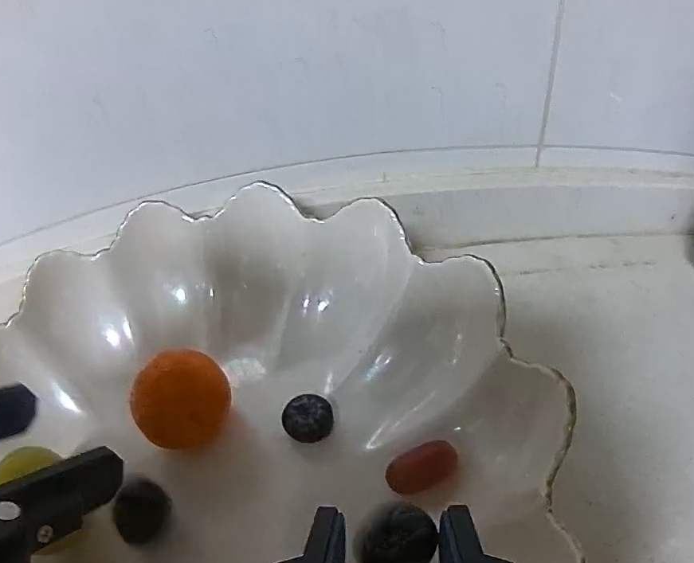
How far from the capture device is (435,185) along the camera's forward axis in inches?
11.17

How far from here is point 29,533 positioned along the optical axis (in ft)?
0.288

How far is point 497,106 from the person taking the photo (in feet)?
0.857

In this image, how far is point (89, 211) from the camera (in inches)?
10.83

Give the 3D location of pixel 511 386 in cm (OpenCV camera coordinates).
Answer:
(5.8, 3.6, 16.3)

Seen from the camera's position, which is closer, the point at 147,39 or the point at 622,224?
the point at 147,39

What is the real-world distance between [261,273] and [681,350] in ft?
0.783

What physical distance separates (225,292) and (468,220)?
5.93 inches

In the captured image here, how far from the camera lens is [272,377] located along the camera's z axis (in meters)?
0.235

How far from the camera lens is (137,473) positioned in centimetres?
20.4

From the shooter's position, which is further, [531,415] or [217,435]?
[217,435]

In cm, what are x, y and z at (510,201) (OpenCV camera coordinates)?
(9.9, -5.2, 29.0)

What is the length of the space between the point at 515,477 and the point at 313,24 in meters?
0.221

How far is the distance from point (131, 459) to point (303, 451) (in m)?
0.086

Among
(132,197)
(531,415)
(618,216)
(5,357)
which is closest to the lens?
(531,415)

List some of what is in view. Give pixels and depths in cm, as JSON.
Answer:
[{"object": "blueberry", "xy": [308, 417], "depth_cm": 20.3}, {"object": "dark berry", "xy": [397, 542], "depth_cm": 10.6}, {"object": "white scalloped bowl", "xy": [256, 191], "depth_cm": 24.5}, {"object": "blurred dark fruit", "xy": [140, 512], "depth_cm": 17.1}]

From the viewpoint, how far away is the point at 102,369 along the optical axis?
0.240m

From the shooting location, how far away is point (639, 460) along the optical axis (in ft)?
0.629
